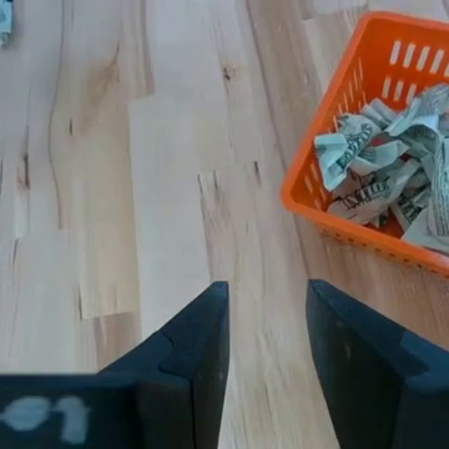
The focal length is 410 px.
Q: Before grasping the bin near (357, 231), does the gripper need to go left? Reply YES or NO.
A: NO
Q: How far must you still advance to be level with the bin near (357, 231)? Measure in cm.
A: 6.0
